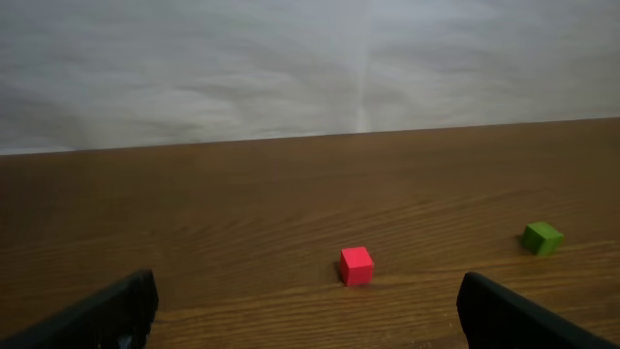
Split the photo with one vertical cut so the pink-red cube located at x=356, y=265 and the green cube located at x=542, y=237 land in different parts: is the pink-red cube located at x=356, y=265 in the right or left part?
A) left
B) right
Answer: A) left
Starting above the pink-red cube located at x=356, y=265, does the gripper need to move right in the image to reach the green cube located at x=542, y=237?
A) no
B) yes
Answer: B) yes
